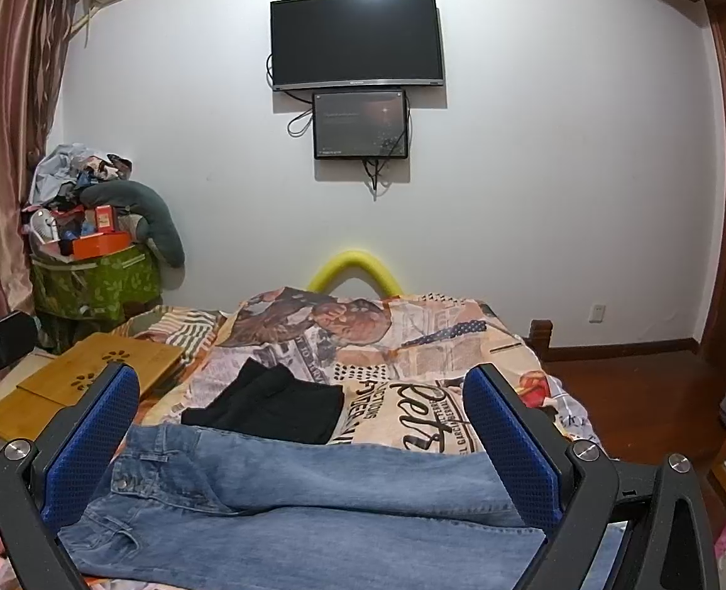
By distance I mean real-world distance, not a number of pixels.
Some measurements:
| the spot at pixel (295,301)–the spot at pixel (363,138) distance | 0.8m. |
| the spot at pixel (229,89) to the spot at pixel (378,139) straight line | 0.7m. |
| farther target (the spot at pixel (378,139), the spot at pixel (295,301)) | The spot at pixel (378,139). |
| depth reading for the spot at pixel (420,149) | 1.6m. |
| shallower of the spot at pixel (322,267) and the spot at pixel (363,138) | The spot at pixel (363,138). |
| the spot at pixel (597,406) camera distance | 1.4m. |
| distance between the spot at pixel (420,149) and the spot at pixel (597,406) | 1.4m. |
